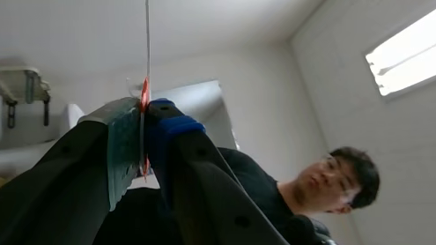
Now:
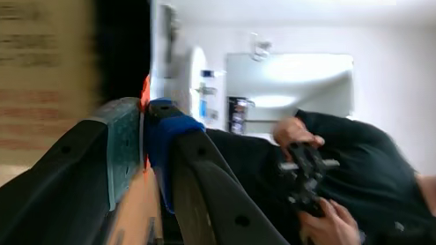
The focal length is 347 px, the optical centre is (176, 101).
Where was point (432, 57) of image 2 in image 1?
[280, 67]
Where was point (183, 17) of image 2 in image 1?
[49, 78]
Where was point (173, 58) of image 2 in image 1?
[50, 119]
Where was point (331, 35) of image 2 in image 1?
[196, 65]
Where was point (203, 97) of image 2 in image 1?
hidden
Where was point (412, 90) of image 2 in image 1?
[274, 98]
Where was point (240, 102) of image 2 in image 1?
hidden
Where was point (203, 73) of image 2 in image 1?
hidden
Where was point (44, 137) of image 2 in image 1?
out of view
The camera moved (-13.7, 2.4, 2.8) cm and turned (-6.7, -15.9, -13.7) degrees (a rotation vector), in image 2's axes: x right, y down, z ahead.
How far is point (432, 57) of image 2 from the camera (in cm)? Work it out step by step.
Match in image 1: (280, 67)
Lens distortion: too large to triangulate
Depth by eye ≈ 226.4 cm
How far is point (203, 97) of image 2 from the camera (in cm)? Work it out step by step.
Match in image 1: hidden, so can't triangulate
Depth by eye ≈ 254.5 cm
